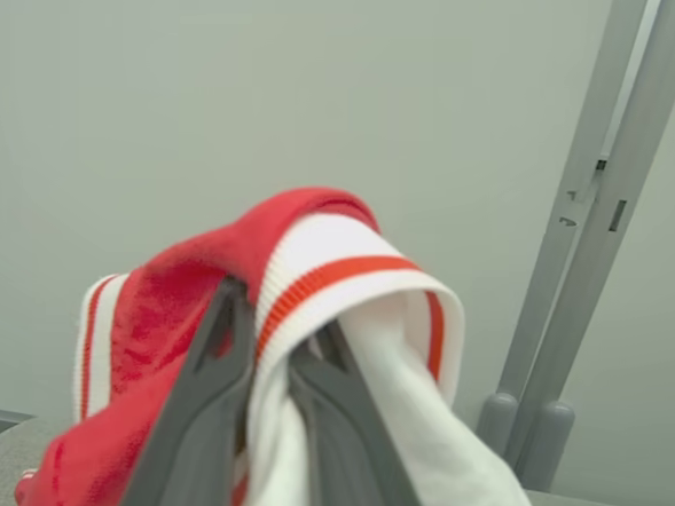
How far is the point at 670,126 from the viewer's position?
1.939ft

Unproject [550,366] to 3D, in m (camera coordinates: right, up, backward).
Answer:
(0.255, -0.138, -0.712)

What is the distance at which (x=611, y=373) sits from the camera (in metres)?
0.707

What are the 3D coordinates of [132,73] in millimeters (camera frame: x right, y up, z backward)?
(-227, 201, -595)

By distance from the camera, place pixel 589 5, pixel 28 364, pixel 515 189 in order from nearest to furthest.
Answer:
1. pixel 589 5
2. pixel 515 189
3. pixel 28 364

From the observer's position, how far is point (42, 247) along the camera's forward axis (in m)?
0.690

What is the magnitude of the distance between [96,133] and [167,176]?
0.098 metres

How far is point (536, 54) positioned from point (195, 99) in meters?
0.350

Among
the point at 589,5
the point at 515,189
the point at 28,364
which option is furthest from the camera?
the point at 28,364

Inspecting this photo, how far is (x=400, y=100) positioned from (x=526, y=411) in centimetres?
42.6

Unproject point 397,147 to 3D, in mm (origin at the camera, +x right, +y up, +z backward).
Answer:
(63, 114, -614)

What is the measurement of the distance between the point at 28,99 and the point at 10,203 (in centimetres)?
14.3

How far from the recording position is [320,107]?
0.601m

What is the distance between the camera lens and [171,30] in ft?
1.884

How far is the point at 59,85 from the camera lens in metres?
0.603

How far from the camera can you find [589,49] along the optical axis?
0.569 metres

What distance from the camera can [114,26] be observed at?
1.887 ft

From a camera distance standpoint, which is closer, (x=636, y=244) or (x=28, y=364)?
(x=636, y=244)

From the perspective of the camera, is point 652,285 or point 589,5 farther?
point 652,285

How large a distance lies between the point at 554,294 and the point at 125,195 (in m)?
0.517

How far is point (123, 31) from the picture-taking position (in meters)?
0.577

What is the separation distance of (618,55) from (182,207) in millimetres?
478
